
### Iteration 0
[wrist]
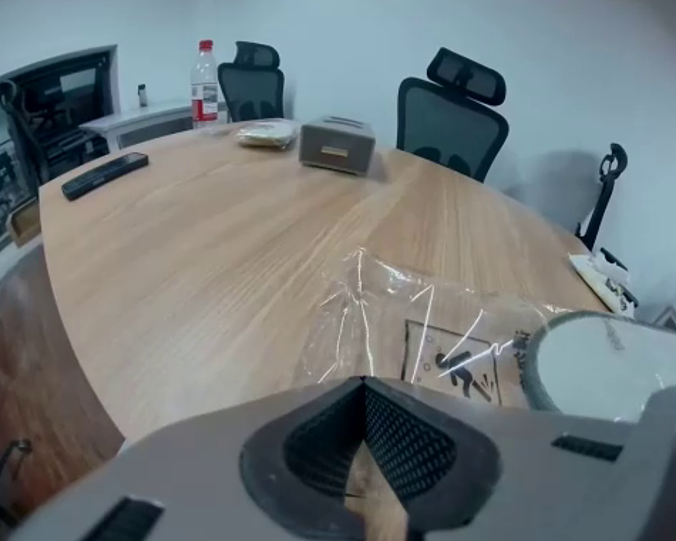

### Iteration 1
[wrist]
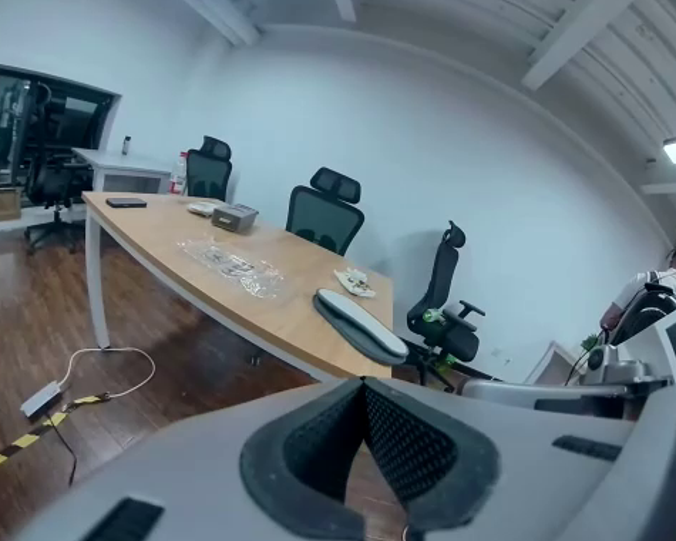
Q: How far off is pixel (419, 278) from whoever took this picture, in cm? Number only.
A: 182
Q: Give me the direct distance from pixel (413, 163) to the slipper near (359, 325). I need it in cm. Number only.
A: 166
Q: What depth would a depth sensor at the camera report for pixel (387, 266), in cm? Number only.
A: 187
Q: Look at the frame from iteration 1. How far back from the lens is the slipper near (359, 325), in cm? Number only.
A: 46
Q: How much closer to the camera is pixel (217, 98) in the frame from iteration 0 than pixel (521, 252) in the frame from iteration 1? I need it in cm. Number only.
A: 113
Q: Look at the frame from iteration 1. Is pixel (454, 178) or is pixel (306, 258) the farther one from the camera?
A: pixel (454, 178)
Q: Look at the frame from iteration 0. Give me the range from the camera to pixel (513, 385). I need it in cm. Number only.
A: 11
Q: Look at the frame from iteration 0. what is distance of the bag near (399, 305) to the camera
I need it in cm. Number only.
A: 15
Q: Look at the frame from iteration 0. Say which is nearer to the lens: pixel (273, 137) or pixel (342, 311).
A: pixel (342, 311)
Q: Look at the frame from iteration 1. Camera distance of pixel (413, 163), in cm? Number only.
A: 163
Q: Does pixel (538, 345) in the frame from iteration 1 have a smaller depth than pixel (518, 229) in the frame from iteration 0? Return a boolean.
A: false
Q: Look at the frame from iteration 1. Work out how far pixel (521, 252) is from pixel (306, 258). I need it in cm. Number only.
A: 189
